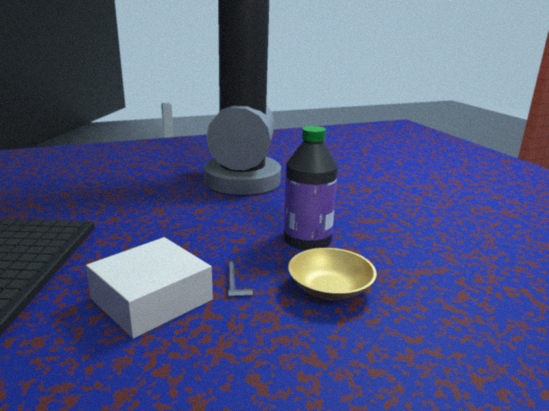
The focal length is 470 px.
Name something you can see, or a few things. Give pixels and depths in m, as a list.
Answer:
- hex key [232,284]: 0.538 m
- bottle [310,192]: 0.599 m
- box [149,285]: 0.466 m
- bowl [332,272]: 0.571 m

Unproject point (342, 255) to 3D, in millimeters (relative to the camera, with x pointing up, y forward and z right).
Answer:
(-62, 577, 84)

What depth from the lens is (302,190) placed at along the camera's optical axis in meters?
0.60

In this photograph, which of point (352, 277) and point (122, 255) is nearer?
point (122, 255)

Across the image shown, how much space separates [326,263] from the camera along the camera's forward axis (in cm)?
57.8

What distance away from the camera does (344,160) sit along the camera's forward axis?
1.00 meters

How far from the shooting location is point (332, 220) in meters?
0.64

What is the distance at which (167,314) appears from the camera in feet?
1.57

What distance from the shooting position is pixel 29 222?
2.131 feet

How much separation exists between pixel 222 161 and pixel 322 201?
0.25 metres

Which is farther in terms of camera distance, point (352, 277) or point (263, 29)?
point (263, 29)

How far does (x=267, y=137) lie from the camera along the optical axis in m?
0.77

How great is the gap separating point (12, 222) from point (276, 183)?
41.4 centimetres

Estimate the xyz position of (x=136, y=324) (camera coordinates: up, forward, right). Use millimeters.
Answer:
(-116, 454, -134)

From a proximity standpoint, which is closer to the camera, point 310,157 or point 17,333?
point 17,333

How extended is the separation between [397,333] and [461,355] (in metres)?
0.06

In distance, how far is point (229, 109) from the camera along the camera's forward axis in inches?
29.75

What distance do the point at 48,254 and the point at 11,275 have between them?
5.4 cm
